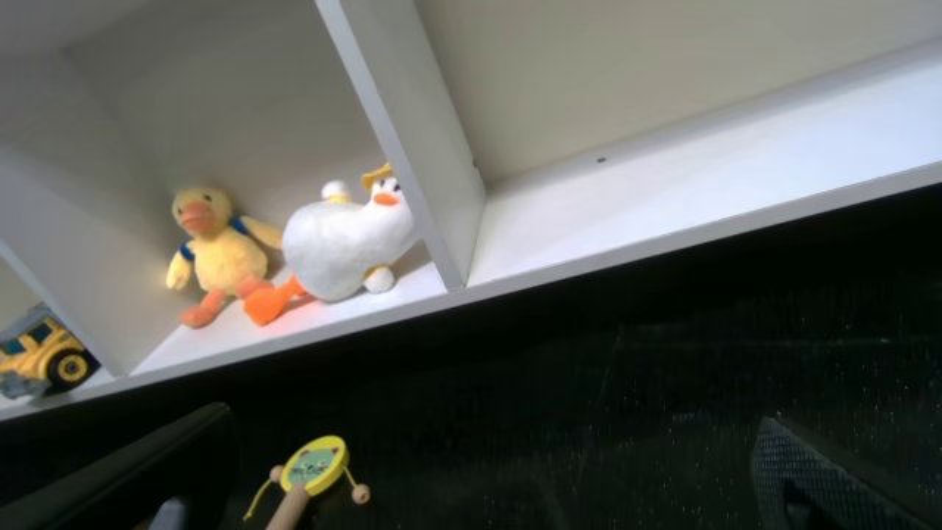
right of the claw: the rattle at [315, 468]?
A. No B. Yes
A
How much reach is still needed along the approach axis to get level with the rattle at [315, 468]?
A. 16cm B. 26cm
A
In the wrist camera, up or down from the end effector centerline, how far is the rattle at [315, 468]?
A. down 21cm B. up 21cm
A
